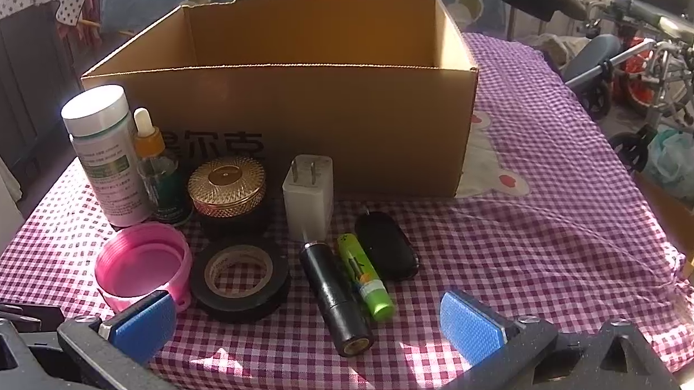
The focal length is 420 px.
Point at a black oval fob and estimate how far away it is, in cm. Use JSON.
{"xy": [386, 245], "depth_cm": 26.6}
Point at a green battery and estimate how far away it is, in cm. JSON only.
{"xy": [363, 275], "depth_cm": 24.5}
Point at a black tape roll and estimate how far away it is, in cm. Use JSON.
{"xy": [242, 271], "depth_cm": 26.1}
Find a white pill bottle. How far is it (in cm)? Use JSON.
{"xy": [107, 154], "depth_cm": 26.7}
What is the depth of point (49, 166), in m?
1.165
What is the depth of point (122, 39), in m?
1.660
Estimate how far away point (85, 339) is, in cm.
7.6
